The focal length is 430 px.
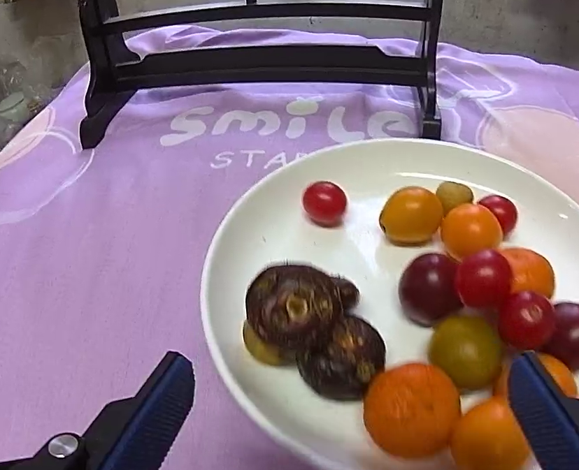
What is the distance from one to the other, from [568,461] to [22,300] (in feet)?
1.050

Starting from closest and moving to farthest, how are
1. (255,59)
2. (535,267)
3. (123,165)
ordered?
(535,267)
(123,165)
(255,59)

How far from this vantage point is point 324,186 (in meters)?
0.284

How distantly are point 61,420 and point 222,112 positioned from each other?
0.313 m

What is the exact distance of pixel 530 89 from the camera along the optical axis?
41.0 centimetres

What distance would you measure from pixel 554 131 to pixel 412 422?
1.099 feet

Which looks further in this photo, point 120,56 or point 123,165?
point 120,56

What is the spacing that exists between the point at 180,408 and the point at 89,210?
26.5 cm

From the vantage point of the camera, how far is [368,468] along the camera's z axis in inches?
6.29

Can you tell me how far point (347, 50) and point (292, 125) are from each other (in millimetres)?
94

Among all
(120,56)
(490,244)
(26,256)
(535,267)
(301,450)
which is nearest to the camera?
(301,450)

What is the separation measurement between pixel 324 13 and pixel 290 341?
1.006ft

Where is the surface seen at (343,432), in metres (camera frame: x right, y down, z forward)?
(0.024, 0.095, 0.189)

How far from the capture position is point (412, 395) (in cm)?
16.3

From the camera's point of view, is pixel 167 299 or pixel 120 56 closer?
pixel 167 299

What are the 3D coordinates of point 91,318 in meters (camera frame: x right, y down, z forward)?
(-0.129, 0.052, 0.255)

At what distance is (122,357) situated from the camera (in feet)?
0.770

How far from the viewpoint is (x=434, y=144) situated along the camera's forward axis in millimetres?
311

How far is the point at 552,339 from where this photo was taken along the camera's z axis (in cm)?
17.9

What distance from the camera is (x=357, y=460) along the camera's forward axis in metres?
0.168

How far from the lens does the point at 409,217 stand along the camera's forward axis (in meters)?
0.258

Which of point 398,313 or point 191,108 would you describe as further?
point 191,108

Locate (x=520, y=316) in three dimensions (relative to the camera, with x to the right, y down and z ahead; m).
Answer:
(0.106, 0.038, 0.176)
